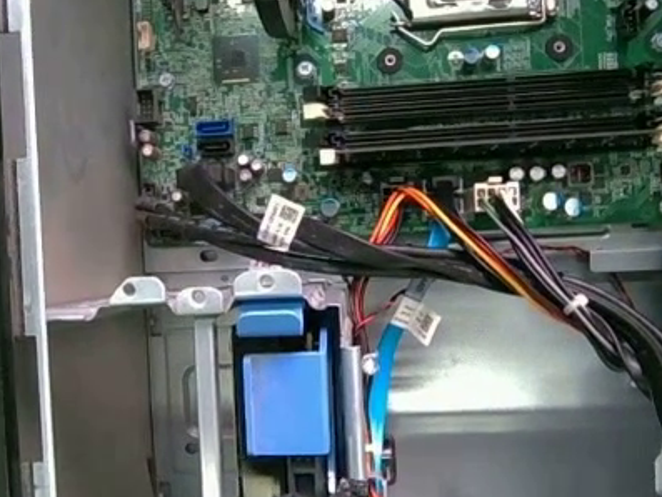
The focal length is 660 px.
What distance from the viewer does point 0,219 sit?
155 millimetres

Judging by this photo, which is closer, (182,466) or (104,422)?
(104,422)

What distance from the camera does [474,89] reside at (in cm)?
30.0

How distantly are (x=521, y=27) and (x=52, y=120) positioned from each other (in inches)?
8.15

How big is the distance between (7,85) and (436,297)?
220 mm

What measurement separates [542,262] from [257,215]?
10.8 cm

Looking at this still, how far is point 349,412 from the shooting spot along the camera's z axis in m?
0.18

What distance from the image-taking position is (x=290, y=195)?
0.31 m

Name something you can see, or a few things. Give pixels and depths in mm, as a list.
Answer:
- motherboard [444,42]: 308 mm
- disk [285,401]: 167 mm

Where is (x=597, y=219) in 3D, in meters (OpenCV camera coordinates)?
(0.119, -0.013, 0.306)

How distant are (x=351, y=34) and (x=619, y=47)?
0.12 metres

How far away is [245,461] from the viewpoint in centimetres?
17.0

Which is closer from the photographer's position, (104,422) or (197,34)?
(104,422)

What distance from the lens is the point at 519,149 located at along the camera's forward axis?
293 mm

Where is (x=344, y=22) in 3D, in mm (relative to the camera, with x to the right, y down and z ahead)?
(6, -105, 309)

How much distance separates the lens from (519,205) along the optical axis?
0.929ft

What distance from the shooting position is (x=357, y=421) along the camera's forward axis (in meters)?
0.18

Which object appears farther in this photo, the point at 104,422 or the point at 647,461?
the point at 647,461
